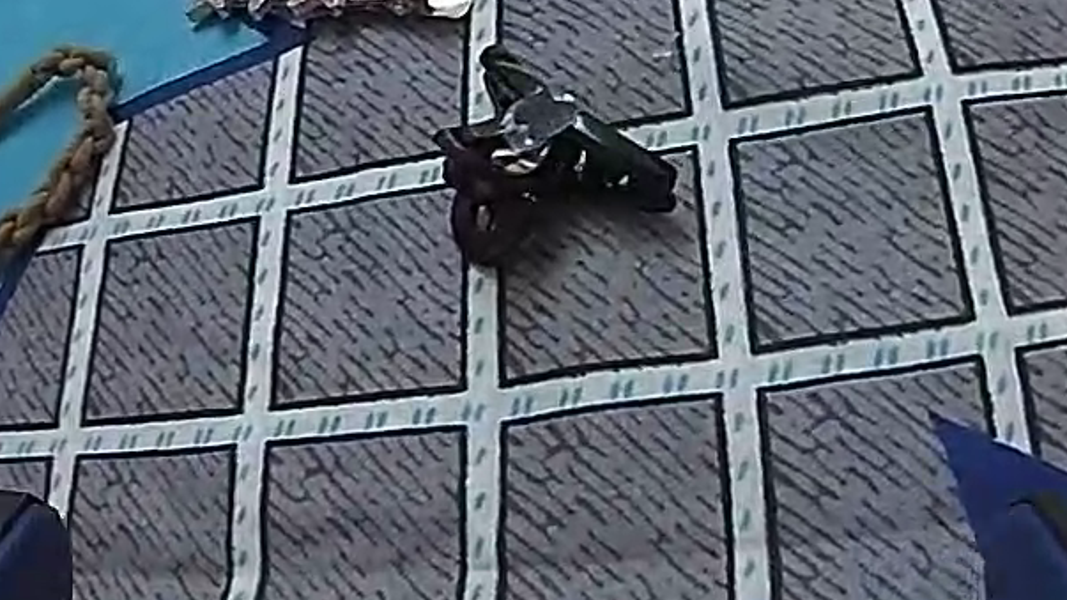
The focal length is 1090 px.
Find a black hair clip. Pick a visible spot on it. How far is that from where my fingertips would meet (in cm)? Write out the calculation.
Where the fingertips would meet: at (533, 494), depth: about 12.9 cm
Black hair clip: at (538, 154), depth: about 16.7 cm
Forward = object depth - fingertip depth = 16.7 - 12.9 = 3.8 cm
Right of the fingertips: about 0.1 cm
Down from the fingertips: about -4.3 cm
Straight-line distance = sqrt(forward^2 + right^2 + down^2) = sqrt(3.8^2 + 0.1^2 + (-4.3)^2) = 5.7 cm
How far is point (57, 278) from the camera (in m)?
0.198
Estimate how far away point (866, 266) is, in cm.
16.0
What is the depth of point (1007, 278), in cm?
15.3
